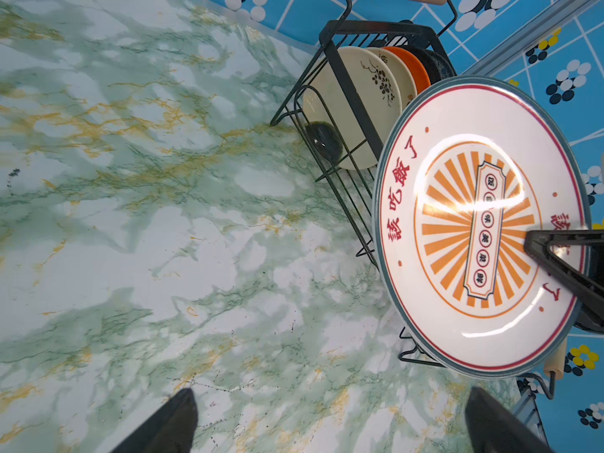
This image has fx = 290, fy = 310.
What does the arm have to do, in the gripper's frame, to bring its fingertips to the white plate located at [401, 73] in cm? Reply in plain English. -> About 10.6 cm to the right, 10.2 cm up and 39.0 cm forward.
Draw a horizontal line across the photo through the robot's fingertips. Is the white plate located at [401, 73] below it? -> No.
